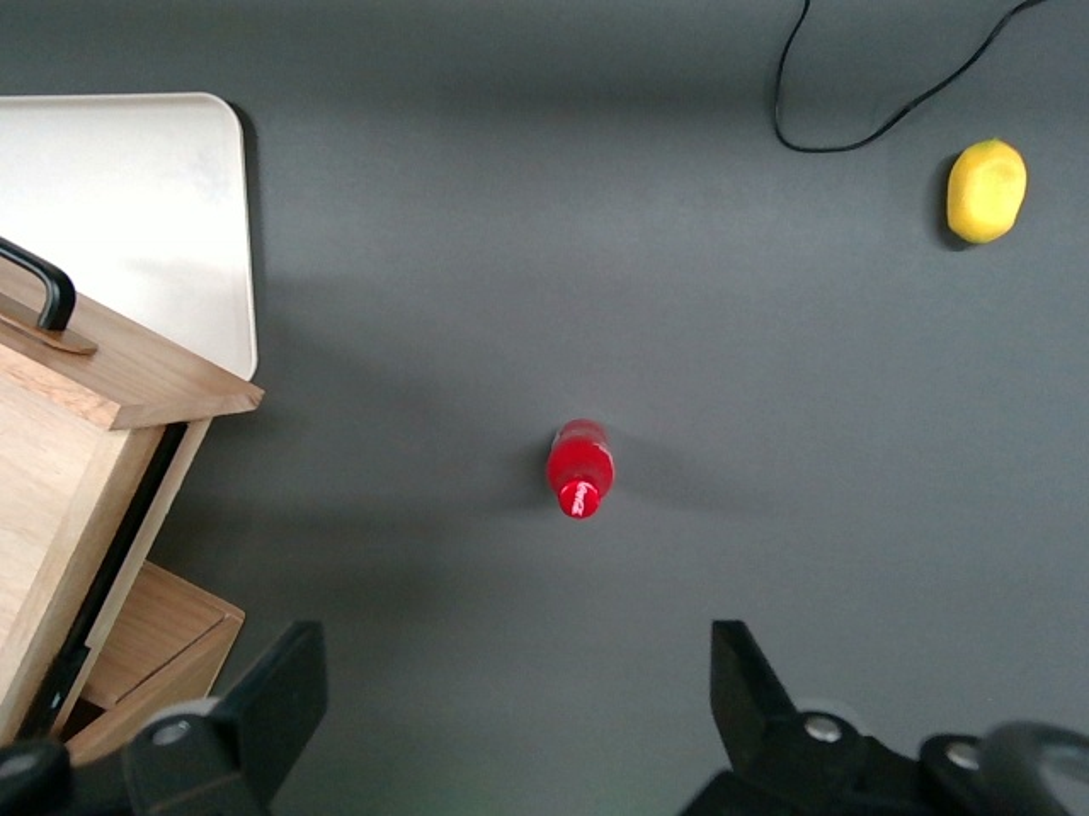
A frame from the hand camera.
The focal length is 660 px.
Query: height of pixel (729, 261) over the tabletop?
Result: Its height is 0.0 centimetres.
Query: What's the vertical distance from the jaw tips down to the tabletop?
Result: I'd estimate 45.7 centimetres.
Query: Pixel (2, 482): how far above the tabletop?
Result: It's 20.8 centimetres up.
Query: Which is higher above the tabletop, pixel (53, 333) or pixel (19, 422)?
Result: Pixel (53, 333) is higher.
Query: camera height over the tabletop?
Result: It's 60.2 centimetres up.
